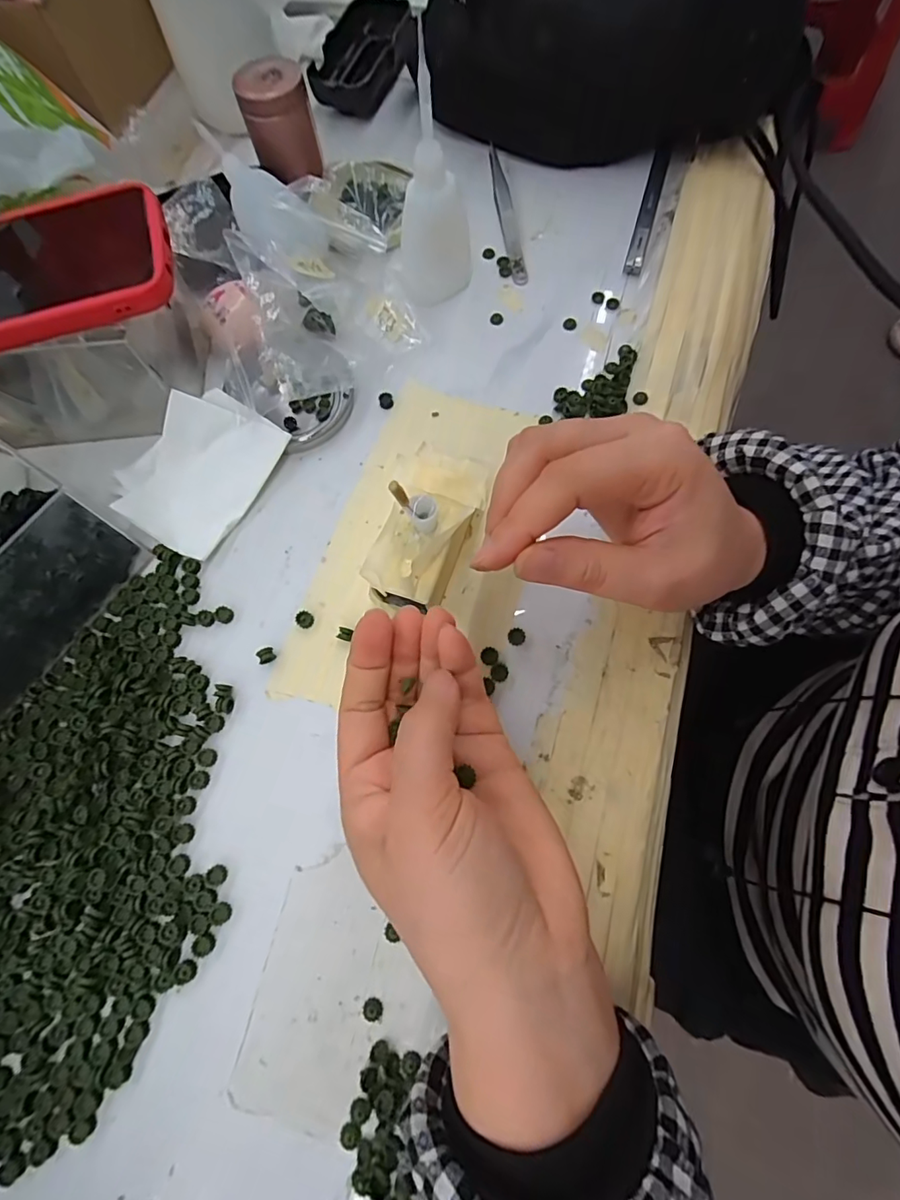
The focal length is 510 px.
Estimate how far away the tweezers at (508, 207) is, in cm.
35.4
